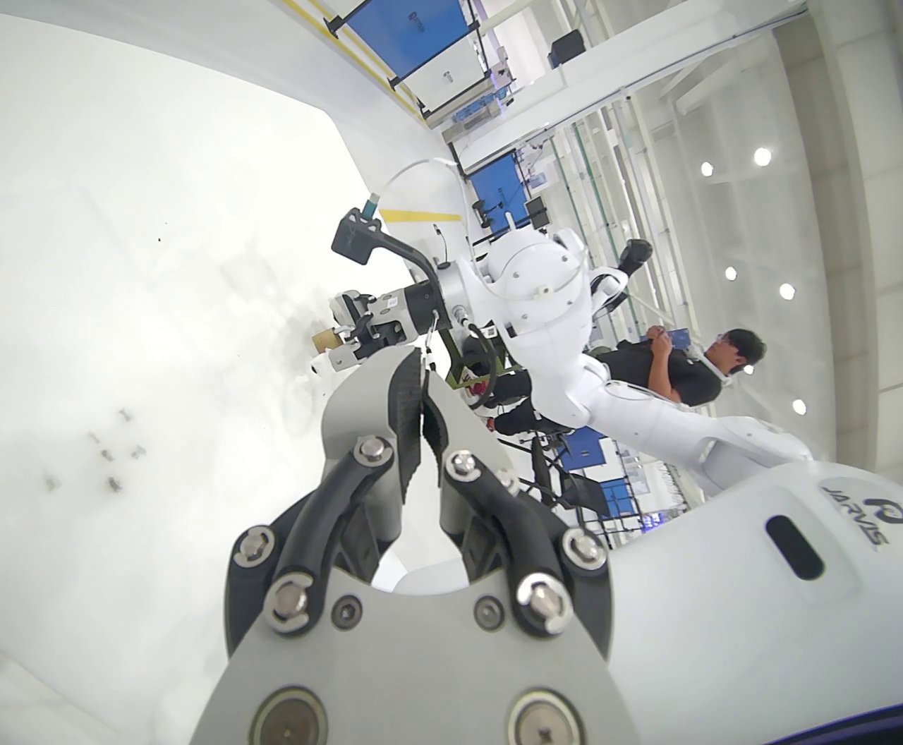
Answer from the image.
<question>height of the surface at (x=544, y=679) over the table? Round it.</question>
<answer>25 cm.</answer>
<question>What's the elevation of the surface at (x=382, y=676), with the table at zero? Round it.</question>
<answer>23 cm.</answer>
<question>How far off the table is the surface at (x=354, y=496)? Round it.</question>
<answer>22 cm.</answer>
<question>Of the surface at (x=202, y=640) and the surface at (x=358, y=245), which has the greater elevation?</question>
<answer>The surface at (x=358, y=245).</answer>
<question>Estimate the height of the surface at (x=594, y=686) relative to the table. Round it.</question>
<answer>26 cm.</answer>
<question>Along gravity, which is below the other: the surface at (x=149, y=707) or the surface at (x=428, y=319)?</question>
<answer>The surface at (x=149, y=707).</answer>
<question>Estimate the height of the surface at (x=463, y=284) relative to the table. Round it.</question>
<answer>20 cm.</answer>
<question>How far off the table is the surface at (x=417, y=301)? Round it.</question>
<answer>15 cm.</answer>
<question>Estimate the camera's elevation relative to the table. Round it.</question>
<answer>27 cm.</answer>
